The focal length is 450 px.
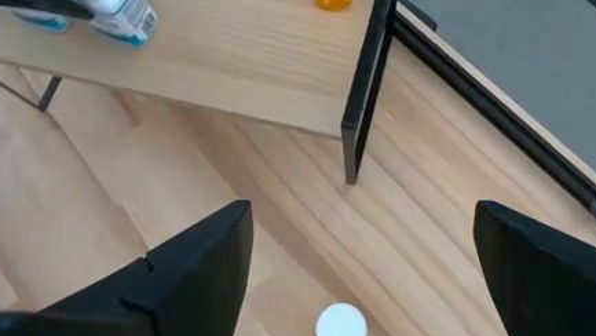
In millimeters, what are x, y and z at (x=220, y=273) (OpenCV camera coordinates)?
(-14, 19, 84)

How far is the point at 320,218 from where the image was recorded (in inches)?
19.62

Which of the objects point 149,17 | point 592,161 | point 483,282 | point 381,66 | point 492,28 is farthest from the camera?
point 492,28

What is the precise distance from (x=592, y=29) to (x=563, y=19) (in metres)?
0.10

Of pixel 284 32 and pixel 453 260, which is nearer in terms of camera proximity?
pixel 284 32

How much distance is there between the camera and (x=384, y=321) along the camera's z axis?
46.1 cm

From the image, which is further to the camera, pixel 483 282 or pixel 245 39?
pixel 483 282

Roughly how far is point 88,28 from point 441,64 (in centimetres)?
38.1

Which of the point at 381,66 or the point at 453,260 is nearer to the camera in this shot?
the point at 453,260

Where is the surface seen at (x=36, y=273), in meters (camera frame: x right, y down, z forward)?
(-0.288, 0.115, 0.517)

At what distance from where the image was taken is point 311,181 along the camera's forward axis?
0.51m

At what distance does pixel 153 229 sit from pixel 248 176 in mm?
120

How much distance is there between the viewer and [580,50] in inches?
55.29

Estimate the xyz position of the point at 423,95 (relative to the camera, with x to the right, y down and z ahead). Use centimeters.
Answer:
(15.1, -8.7, 52.5)

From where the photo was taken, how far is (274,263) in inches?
19.32

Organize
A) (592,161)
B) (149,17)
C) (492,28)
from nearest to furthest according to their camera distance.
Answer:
(149,17), (592,161), (492,28)

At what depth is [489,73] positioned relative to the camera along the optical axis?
141.1 centimetres

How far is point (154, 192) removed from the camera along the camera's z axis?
529 millimetres

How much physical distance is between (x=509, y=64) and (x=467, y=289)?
118.8 cm

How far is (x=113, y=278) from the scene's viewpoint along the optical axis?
0.07 metres

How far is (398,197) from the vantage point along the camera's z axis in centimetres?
49.5

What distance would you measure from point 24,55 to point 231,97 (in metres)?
0.20

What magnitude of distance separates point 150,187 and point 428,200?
318 millimetres
